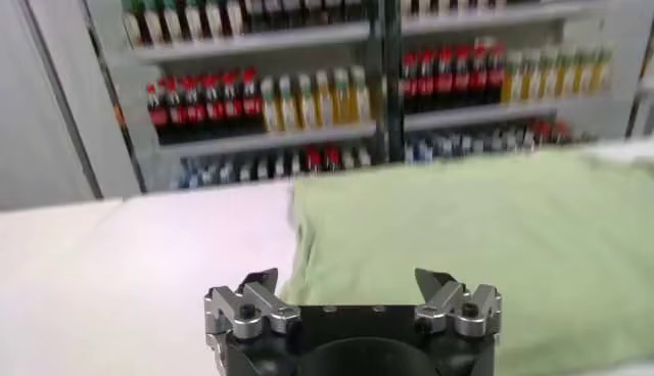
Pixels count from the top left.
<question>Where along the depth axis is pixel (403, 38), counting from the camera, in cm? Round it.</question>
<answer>124</answer>
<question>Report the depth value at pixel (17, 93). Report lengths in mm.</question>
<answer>1714</answer>
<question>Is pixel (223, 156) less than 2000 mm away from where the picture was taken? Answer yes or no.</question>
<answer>yes</answer>
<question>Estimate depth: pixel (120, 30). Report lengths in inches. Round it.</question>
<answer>46</answer>
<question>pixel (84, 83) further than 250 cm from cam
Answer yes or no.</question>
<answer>no</answer>
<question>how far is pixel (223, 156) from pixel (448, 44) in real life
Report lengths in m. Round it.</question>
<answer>0.98</answer>
